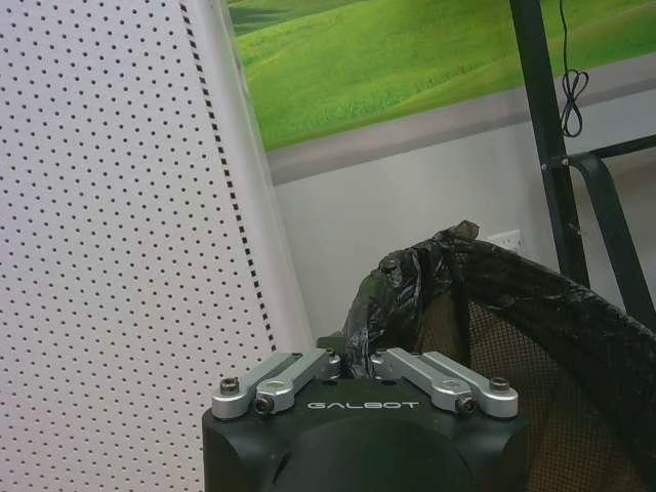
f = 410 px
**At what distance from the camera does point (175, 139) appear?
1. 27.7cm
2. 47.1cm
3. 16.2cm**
2. 47.1cm

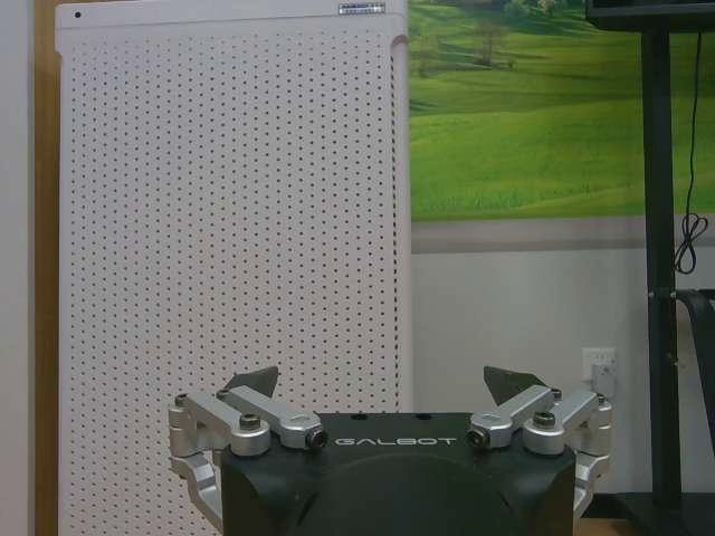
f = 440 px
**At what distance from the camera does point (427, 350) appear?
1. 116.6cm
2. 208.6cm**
1. 116.6cm

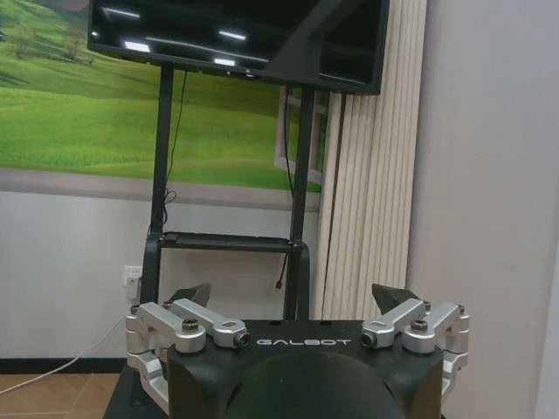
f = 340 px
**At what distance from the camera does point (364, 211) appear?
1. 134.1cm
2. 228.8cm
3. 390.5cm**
1. 134.1cm

